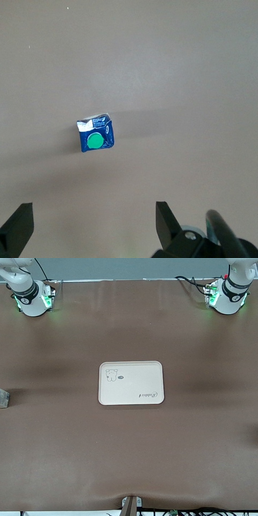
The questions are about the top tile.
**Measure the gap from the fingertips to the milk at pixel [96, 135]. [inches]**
10.8

